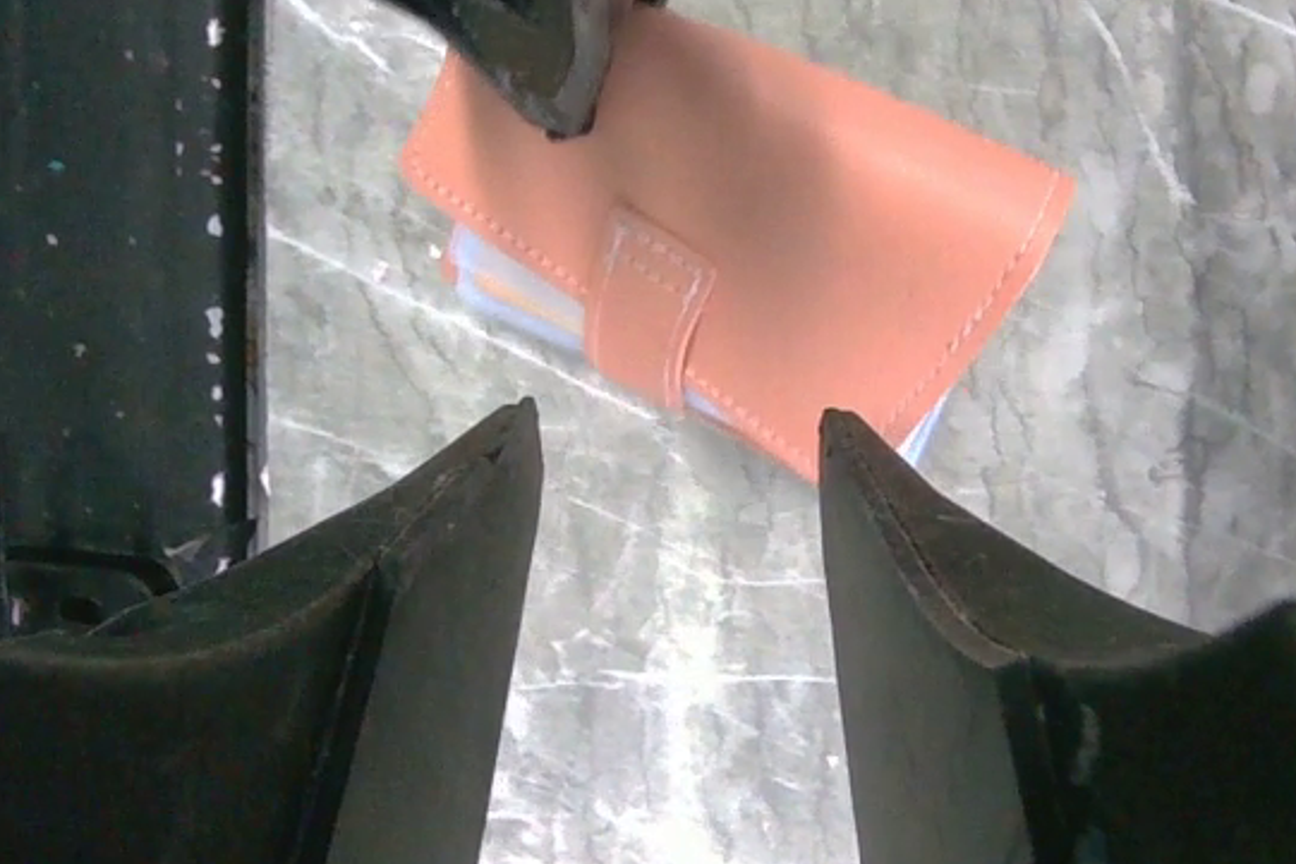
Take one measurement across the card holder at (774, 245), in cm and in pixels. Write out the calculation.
Real size ≈ 10.6 cm
Edge pixels: (436, 88), (981, 347)
Size in the image = sqrt((981 - 436)^2 + (347 - 88)^2) = 603 px
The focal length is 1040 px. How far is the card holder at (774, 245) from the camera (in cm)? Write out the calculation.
Distance from the camera = focal length * real size / size in the image = 1040 * 10.6 / 603 = 18.3 cm
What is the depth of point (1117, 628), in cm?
7.3
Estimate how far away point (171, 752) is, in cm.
5.0
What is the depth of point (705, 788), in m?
0.23
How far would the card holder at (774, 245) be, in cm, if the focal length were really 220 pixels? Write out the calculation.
Distance from the camera = focal length * real size / size in the image = 220 * 10.6 / 603 = 3.9 cm
